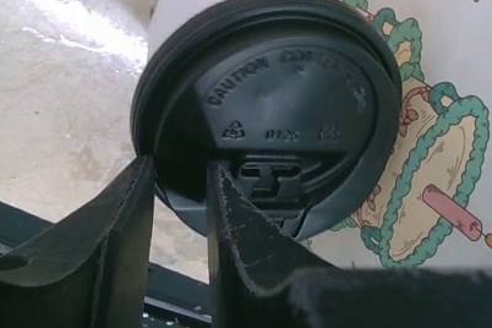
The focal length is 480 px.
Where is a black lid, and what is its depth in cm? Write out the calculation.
Position in the image: (274, 85)
Endpoints: (133, 107), (397, 118)
Apparent size = √((397 - 133)² + (118 - 107)²) = 264 px
True size ≈ 8.3 cm
Depth = focal length × true size / apparent size = 480 × 8.3 / 264 = 15.1 cm
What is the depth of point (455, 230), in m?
0.14
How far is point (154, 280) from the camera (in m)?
0.33
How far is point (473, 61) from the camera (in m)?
0.14
